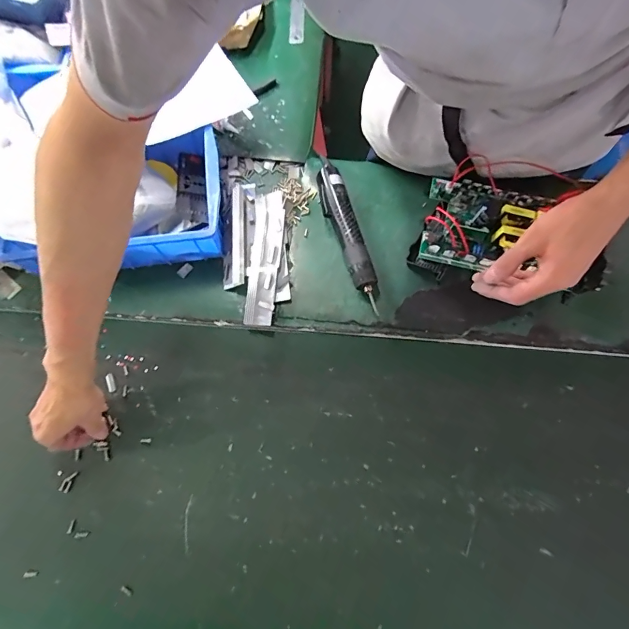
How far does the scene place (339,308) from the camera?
0.55m

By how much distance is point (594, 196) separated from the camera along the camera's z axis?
1.102 ft

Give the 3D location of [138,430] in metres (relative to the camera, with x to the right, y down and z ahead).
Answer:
(-0.236, 0.156, 0.509)

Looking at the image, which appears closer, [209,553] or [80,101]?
[80,101]

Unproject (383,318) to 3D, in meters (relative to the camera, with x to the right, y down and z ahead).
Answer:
(0.099, 0.006, 0.547)

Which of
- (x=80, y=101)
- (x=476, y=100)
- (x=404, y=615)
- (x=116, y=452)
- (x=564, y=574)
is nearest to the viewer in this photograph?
(x=80, y=101)

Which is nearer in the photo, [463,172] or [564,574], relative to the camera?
[463,172]

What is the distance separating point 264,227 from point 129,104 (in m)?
0.31

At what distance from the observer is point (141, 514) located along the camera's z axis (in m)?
0.49

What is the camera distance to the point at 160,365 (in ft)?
1.75

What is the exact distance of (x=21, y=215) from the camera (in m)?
0.60

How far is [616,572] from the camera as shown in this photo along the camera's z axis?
546mm

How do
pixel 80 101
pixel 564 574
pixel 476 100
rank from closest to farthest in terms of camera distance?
pixel 80 101, pixel 476 100, pixel 564 574

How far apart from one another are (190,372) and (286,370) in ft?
0.44

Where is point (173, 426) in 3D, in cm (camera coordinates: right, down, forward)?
(-19.0, 15.2, 51.4)

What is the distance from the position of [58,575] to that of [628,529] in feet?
2.56

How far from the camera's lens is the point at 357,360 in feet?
1.75

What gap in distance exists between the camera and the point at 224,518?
19.03 inches

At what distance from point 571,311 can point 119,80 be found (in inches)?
24.01

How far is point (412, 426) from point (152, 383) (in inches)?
14.20

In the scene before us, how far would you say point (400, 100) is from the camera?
1.538 feet

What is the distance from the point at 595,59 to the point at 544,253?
16.2 cm

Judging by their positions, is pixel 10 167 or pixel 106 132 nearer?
pixel 106 132
